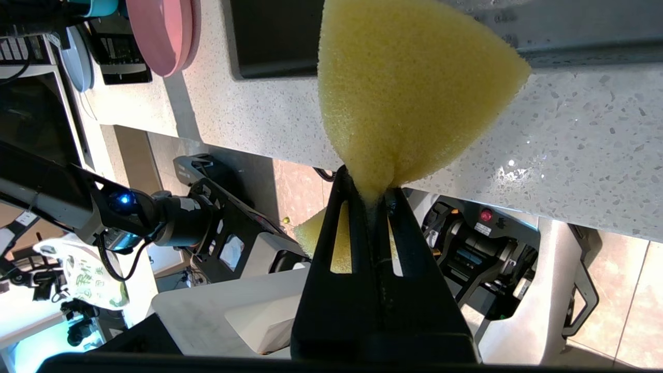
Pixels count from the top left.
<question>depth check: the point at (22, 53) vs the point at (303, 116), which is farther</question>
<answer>The point at (22, 53)</answer>
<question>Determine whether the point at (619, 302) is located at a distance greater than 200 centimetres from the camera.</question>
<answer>No</answer>
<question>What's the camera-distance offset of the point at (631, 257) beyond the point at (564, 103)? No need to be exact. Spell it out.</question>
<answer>Sixty-eight centimetres</answer>
